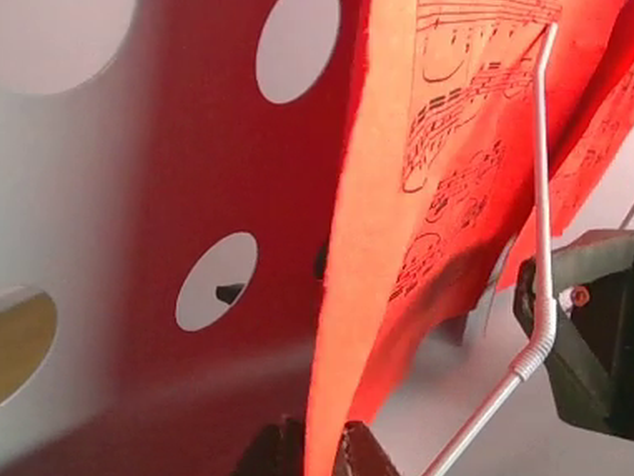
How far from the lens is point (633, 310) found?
21.3 cm

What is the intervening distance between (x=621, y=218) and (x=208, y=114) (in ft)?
2.12

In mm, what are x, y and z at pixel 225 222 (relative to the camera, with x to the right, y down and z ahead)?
(-14, -2, 100)

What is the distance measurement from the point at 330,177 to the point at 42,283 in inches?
2.17

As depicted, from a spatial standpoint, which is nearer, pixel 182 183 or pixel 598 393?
pixel 182 183

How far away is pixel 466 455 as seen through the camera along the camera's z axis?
0.85 metres

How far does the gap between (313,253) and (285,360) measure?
23 mm

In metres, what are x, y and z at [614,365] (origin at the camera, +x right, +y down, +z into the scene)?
(0.094, 0.040, 0.207)

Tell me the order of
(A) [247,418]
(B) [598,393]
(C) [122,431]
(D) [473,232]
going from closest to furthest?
1. (C) [122,431]
2. (A) [247,418]
3. (B) [598,393]
4. (D) [473,232]

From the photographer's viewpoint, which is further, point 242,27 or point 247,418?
point 247,418

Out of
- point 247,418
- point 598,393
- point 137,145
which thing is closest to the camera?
point 137,145

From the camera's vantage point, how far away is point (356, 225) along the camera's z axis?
0.09 metres

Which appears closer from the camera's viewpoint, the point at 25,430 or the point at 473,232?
the point at 25,430

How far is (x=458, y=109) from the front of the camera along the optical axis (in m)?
0.15

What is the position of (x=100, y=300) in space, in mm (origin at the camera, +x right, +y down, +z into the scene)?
(-29, 8, 86)

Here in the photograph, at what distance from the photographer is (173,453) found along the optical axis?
0.373 ft

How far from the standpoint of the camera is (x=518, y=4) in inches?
6.10

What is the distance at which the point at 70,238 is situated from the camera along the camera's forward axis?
77 mm

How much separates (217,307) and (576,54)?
0.542 feet

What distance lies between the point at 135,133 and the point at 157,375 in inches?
1.64

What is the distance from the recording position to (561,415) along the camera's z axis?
0.688 feet

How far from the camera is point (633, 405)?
0.21m
